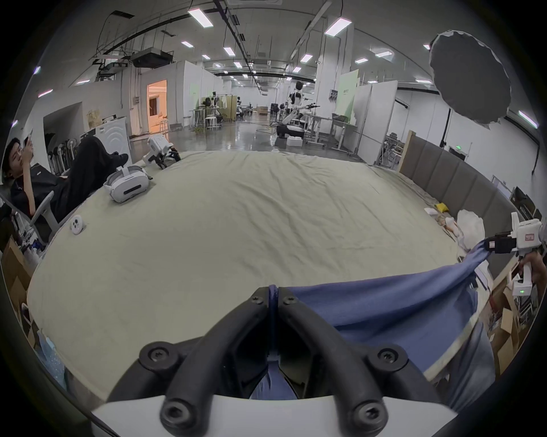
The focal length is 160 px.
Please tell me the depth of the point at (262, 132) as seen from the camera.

Estimated at 4.35 m.

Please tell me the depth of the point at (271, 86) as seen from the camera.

Estimated at 5.03 m.

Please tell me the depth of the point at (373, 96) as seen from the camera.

Estimated at 2.18 m.

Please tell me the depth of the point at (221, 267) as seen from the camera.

Estimated at 0.30 m.

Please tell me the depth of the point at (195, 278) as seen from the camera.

Estimated at 0.27 m.

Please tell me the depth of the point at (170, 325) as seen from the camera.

Estimated at 0.19 m.

